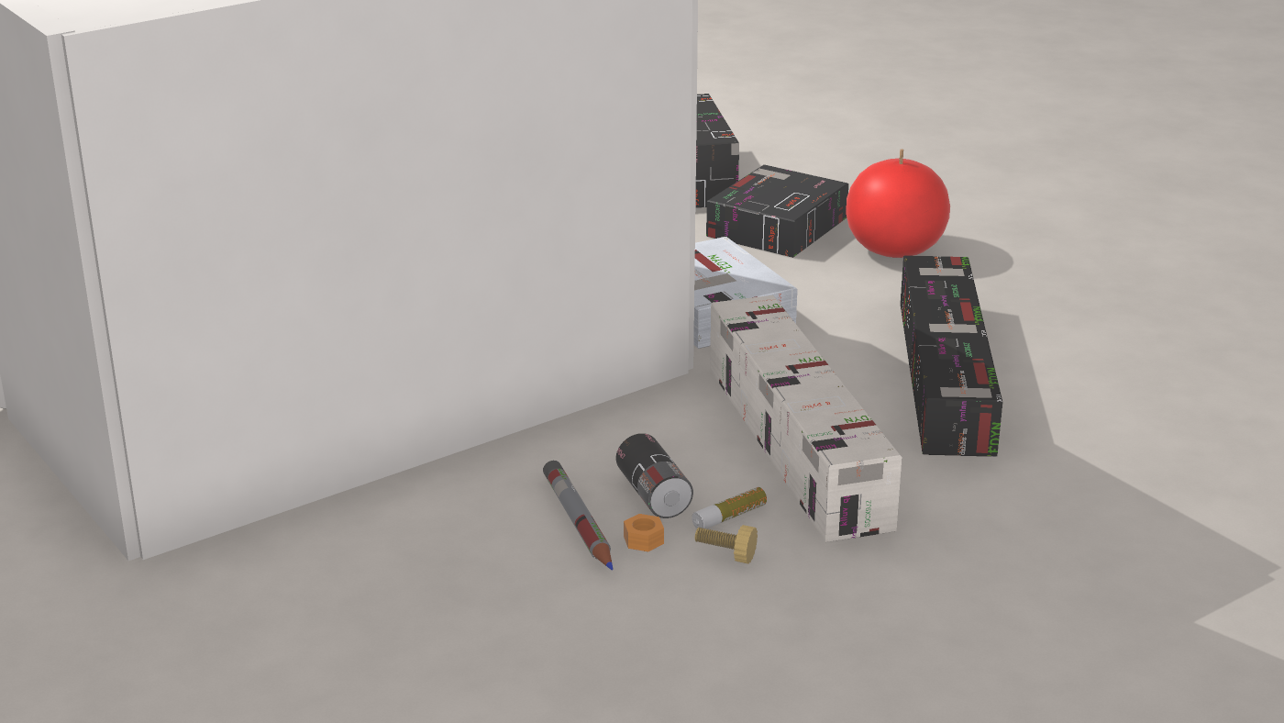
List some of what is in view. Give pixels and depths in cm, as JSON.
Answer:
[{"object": "box", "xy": [949, 358], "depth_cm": 107.4}, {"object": "pen", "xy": [578, 513], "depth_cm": 97.4}]

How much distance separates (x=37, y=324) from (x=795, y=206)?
1.794 feet

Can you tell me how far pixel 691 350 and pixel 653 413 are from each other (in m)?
0.063

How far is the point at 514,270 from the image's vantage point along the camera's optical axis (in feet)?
3.365

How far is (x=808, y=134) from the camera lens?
1510mm

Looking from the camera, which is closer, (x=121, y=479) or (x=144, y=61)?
(x=144, y=61)

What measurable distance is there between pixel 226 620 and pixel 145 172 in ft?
0.730

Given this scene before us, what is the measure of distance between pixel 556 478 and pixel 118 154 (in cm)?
29.4

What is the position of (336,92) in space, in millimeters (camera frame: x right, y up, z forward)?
(-153, 134, 917)

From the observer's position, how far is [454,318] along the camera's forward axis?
1.014m

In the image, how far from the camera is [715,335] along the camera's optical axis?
1.117 meters

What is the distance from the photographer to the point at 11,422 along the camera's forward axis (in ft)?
3.554

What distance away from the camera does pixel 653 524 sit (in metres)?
0.968

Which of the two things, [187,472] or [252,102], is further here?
[187,472]

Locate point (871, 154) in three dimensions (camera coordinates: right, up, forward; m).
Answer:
(0.184, 0.166, 1.469)

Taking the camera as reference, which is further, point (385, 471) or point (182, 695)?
point (385, 471)

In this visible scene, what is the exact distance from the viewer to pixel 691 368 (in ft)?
3.746

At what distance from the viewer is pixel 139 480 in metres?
0.934
